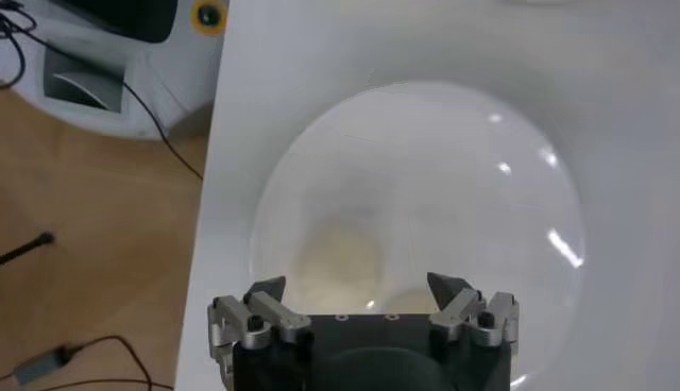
Question: The bun at column 338, row 260: less than 20cm from camera?
Answer: no

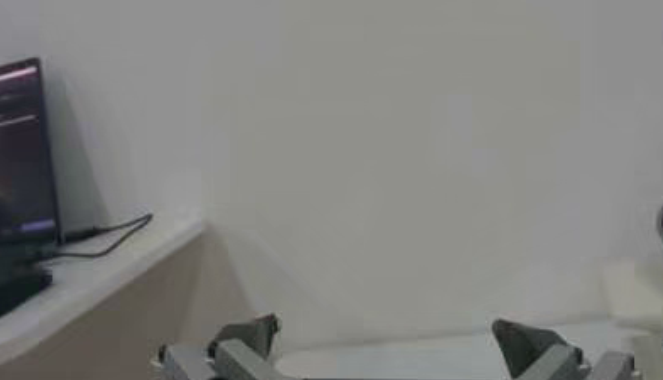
Question: Pixel column 650, row 93: less than 40cm from camera?
Answer: no

